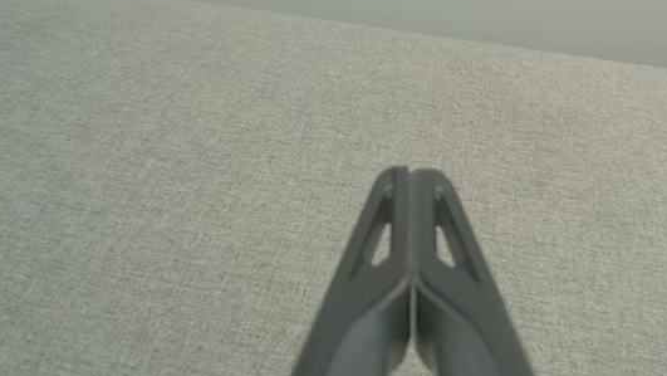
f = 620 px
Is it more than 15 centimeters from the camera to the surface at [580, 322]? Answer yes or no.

Yes.

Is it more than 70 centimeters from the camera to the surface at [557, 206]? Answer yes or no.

No.

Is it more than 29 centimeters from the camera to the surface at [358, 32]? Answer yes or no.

Yes.

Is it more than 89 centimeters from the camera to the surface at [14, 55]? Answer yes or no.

No.

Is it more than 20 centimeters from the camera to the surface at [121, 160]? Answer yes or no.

Yes.

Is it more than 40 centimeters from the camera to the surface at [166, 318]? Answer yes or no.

No.

